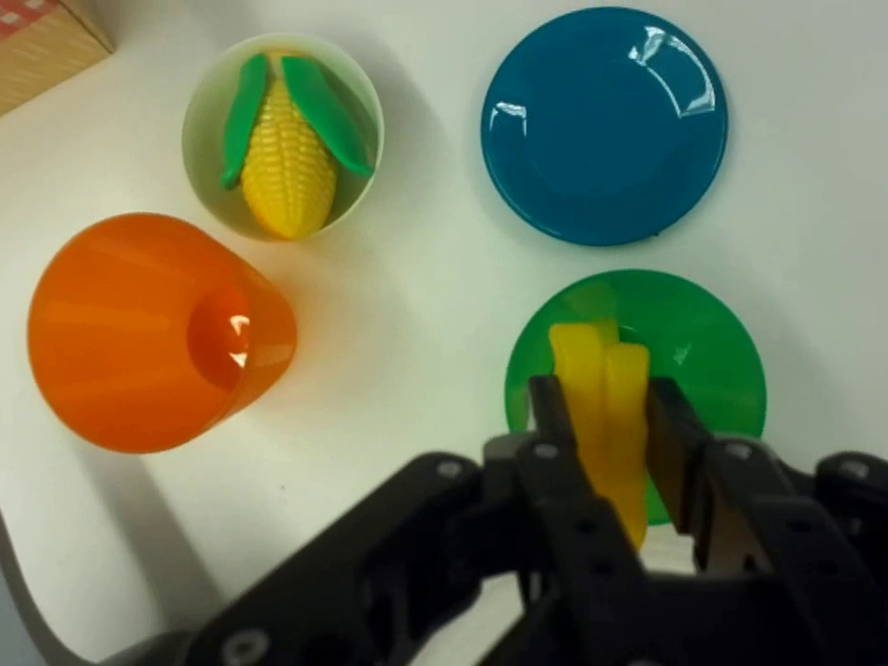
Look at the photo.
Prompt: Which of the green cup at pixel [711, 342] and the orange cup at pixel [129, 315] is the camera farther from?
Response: I'd go with the orange cup.

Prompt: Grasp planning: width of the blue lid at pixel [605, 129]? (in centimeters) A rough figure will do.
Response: Around 10 cm across.

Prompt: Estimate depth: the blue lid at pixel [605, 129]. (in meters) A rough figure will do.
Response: It's about 0.28 m away.

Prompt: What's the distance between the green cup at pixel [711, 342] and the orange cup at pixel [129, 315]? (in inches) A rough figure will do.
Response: 8 in

